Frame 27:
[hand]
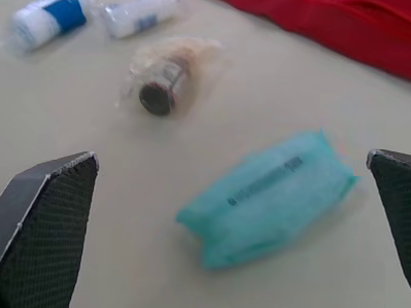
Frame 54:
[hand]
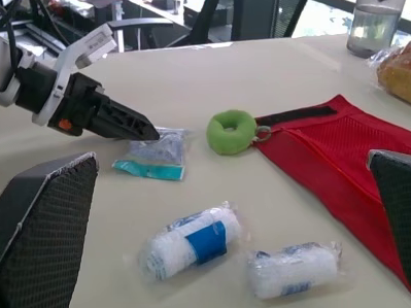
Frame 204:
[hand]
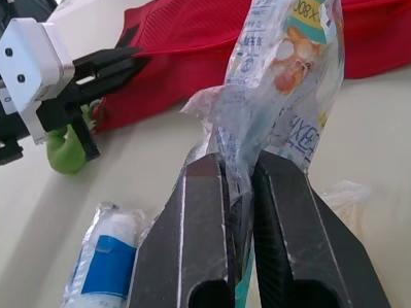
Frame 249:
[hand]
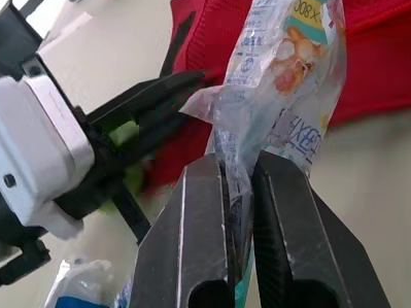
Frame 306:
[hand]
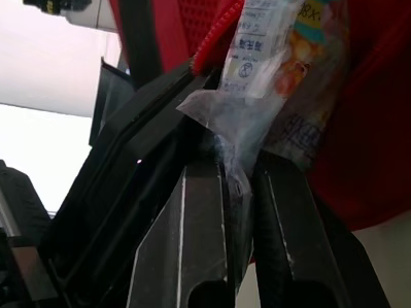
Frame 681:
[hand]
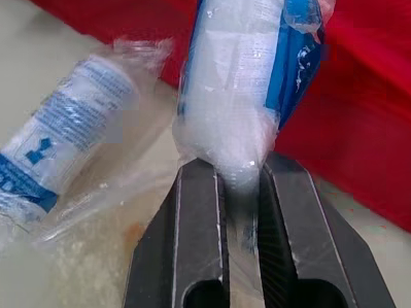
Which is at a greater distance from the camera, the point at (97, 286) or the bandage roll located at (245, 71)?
the point at (97, 286)
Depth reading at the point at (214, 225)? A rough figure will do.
7 cm
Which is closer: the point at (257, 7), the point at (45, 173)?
the point at (257, 7)
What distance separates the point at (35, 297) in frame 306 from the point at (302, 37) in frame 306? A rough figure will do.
9 cm
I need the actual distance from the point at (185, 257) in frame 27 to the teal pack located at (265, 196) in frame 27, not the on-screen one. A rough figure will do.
5 cm
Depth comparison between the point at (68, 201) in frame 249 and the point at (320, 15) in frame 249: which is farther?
the point at (68, 201) in frame 249
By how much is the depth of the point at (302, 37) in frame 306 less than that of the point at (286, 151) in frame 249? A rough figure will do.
2 cm
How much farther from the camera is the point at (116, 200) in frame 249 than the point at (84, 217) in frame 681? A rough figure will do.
7 cm
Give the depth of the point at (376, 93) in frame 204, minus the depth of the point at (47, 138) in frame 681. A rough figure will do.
7 cm
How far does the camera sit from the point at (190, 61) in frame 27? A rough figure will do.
31 cm
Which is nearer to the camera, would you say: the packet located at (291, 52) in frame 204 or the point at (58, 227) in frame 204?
the packet located at (291, 52) in frame 204
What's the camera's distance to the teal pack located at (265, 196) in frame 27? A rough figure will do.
21 cm
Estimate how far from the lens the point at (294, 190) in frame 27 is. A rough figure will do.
21 cm
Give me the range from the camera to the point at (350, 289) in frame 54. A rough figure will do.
32 cm
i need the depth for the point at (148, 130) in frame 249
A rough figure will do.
22 cm
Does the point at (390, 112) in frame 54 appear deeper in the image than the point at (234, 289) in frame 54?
yes
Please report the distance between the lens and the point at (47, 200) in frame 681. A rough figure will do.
14 cm
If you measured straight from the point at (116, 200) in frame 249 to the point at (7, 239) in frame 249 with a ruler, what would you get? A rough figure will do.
6 cm
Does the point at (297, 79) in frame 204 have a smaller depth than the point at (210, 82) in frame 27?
yes
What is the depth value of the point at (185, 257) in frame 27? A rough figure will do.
21 cm
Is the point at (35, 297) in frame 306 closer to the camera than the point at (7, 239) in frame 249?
yes
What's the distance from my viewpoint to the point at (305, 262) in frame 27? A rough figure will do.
21 cm
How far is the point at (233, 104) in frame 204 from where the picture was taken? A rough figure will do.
9 cm
